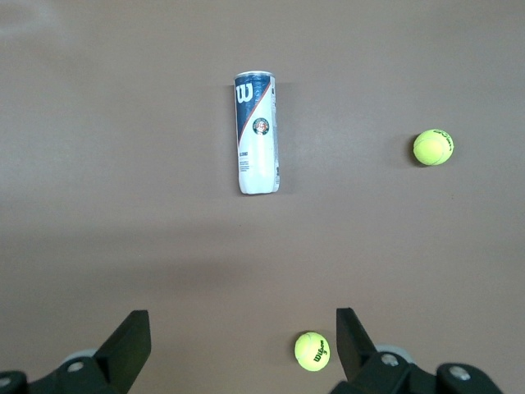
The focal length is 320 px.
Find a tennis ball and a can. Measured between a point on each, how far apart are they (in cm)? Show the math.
Tennis ball: at (432, 144), depth ≈ 56.8 cm
Can: at (256, 111), depth ≈ 54.6 cm
Gap in the image plane ≈ 32.1 cm
Depth gap = 56.8 − 54.6 = 2.2 cm
Distance = √(gap in the image plane² + depth gap²) = √(32.1² + 2.2²) = 32.2 cm
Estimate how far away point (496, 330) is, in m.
0.651
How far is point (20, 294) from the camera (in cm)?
63.6
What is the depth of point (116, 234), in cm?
62.8
